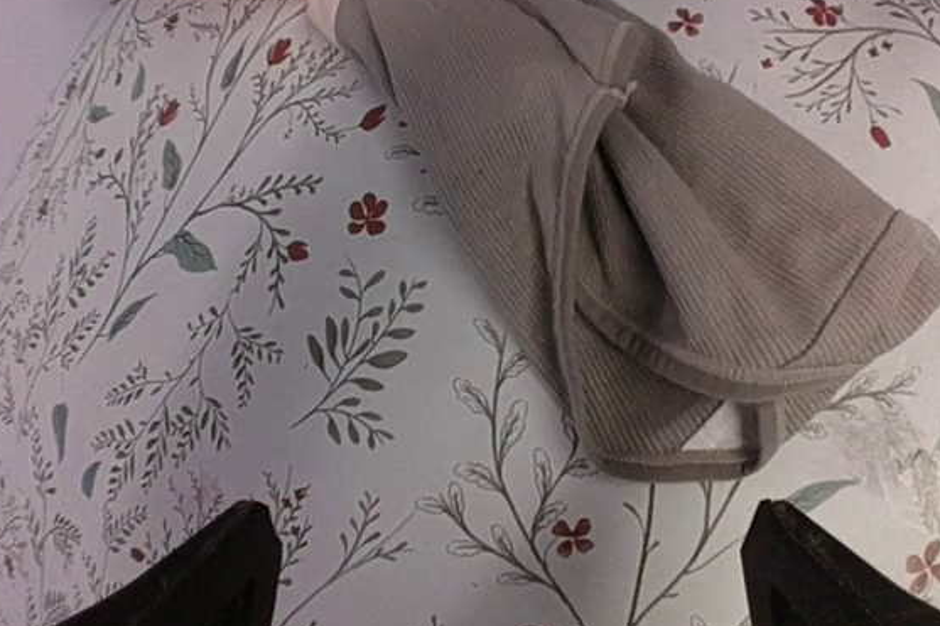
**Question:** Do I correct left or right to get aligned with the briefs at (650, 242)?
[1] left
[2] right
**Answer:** 2

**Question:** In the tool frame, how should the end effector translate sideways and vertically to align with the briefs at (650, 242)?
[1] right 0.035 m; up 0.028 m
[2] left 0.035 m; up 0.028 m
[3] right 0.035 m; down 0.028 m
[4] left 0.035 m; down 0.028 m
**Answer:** 1

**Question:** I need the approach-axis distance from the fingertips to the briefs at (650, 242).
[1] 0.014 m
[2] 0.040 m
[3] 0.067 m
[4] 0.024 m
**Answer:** 3

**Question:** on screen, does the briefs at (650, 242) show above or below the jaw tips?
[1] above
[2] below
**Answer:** 1

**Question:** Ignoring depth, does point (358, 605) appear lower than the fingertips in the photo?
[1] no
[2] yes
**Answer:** 2

